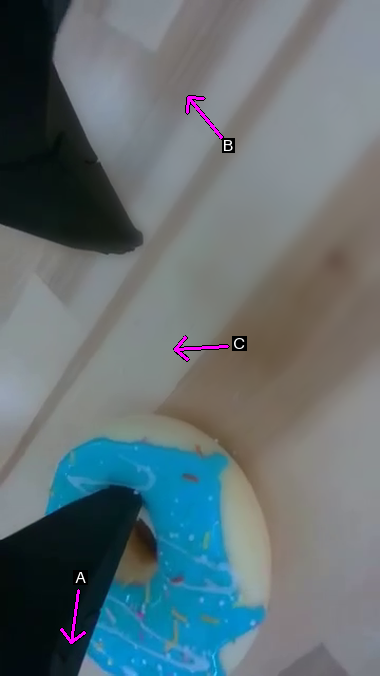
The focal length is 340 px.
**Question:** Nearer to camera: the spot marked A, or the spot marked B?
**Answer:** the spot marked A

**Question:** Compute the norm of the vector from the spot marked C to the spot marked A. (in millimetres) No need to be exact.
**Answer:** 84 mm

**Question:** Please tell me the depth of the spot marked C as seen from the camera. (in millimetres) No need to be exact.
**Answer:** 126 mm

